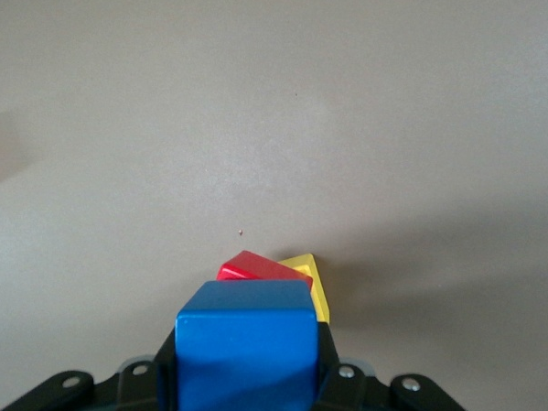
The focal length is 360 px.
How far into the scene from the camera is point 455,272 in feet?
0.846

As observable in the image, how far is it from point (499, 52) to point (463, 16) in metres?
0.036

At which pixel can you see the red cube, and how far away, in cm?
[251, 267], 20.0 cm

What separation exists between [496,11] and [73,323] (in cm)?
41.5

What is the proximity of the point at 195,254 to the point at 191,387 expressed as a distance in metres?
0.170

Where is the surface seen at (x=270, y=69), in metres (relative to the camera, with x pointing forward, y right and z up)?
(0.276, -0.003, 0.106)

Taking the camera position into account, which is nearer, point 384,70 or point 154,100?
point 384,70

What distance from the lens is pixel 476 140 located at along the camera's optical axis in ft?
0.832

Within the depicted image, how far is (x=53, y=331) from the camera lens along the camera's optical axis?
0.311 m

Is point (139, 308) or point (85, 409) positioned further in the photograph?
point (139, 308)

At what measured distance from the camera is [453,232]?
0.257 m

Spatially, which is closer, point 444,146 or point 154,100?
point 444,146

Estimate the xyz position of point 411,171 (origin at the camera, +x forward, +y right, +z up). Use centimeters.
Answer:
(26.1, 10.2, 2.5)

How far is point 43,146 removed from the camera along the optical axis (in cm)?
30.8

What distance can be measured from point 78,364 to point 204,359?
0.819 ft

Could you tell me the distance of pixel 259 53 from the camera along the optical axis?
0.277 meters

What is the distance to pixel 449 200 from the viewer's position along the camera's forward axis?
257 mm

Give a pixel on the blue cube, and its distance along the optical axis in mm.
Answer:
(245, 343), 125 mm

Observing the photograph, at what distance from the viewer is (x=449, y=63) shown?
25.6cm
